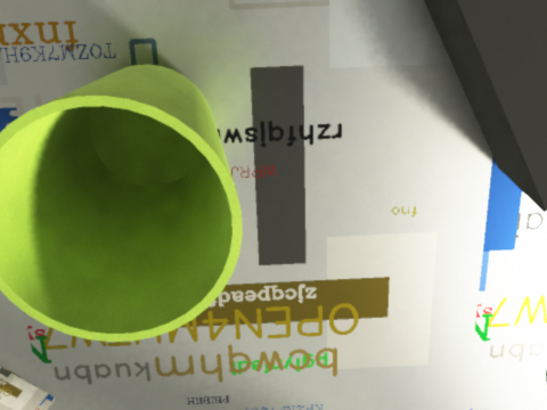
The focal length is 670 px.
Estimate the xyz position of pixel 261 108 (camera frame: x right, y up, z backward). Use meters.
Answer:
(-0.005, 0.042, -0.291)

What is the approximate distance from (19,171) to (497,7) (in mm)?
169

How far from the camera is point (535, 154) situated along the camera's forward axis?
24.9cm

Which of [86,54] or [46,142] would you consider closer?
[46,142]

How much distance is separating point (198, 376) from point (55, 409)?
0.256ft

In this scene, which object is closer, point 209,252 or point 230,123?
point 209,252

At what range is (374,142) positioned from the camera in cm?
30.0

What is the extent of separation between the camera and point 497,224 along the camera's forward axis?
319 mm

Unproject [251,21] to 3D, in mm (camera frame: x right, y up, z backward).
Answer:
(-9, 76, -276)

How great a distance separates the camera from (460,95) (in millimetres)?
293

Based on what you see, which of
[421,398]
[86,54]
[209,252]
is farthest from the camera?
[421,398]

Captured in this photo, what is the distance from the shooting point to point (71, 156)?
0.875ft

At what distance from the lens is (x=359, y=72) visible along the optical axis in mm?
287

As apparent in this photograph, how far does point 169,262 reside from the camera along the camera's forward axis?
0.243 m

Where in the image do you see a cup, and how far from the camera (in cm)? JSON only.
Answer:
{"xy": [109, 207], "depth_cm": 27.4}

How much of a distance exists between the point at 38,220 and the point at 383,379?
7.97 inches

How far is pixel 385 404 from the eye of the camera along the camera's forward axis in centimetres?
35.8

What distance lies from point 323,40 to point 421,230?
0.102m
